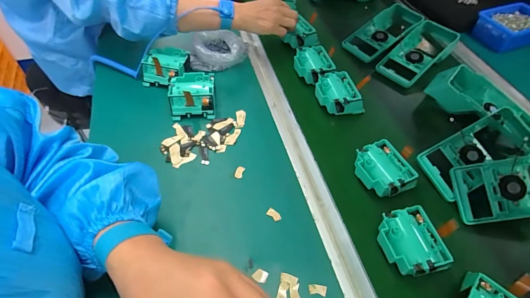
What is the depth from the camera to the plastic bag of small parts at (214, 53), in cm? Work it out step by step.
Edges: (191, 51), (246, 51)
True span across the view ≈ 11.2 cm
Span in the image = 246 − 191 = 55 px
Focal length ≈ 310 px
Distance from the camera = focal length × true span ÷ span in the image = 310 × 11.2 ÷ 55 = 63.1 cm
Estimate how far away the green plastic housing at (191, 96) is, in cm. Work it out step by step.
Edges: (189, 72), (189, 117)
True span across the view ≈ 7.7 cm
Span in the image = 117 − 72 = 45 px
Distance from the camera = focal length × true span ÷ span in the image = 310 × 7.7 ÷ 45 = 53.0 cm
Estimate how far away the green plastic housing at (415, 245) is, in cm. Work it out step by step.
Edges: (391, 211), (429, 273)
True span across the view ≈ 9.0 cm
Span in the image = √((429 − 391)² + (273 − 211)²) = 73 px
Distance from the camera = focal length × true span ÷ span in the image = 310 × 9.0 ÷ 73 = 38.2 cm
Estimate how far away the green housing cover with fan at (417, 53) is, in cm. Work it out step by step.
Edges: (390, 80), (446, 27)
True span across the view ≈ 15.9 cm
Span in the image = √((446 − 390)² + (80 − 27)²) = 77 px
Distance from the camera = focal length × true span ÷ span in the image = 310 × 15.9 ÷ 77 = 64.0 cm
